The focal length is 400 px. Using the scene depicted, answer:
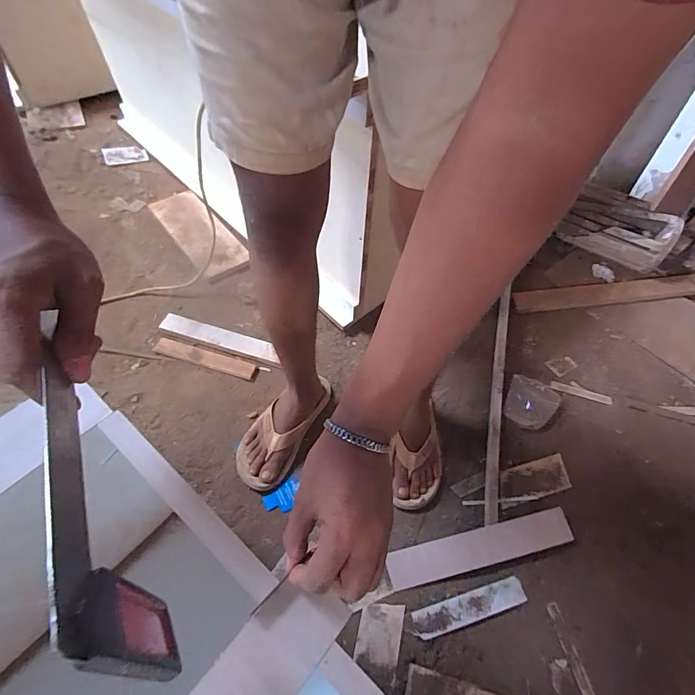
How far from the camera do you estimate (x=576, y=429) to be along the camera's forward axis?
0.95 meters

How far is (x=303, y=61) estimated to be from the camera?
381 mm

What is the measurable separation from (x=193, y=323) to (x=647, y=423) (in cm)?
115.3

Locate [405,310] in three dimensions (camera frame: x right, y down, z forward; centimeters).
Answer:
(4.1, -2.6, 28.2)

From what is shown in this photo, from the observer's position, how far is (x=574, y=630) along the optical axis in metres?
0.70

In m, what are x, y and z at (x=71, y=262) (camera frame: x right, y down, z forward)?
(-0.179, -0.055, 0.258)

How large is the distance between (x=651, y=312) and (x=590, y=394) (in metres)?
0.40

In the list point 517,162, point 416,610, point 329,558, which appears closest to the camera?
point 517,162

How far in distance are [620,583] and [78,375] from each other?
3.152ft

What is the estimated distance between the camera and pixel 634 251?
48.45 inches

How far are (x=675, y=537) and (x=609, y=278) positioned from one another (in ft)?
2.45

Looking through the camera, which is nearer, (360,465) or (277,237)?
(360,465)

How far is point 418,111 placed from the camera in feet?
1.30

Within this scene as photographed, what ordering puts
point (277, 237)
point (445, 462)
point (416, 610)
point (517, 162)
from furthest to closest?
point (445, 462)
point (416, 610)
point (277, 237)
point (517, 162)

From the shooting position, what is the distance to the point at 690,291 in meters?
1.25

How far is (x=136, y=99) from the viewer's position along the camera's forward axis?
1460 millimetres

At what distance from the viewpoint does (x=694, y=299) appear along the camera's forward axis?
123.8cm

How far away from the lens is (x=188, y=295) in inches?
43.16

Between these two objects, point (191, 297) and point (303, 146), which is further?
point (191, 297)

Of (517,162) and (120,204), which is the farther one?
(120,204)

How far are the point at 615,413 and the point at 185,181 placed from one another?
148.9cm

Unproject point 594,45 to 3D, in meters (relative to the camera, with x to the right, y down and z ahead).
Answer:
(0.108, -0.132, 0.174)

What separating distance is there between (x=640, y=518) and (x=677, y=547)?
0.07m
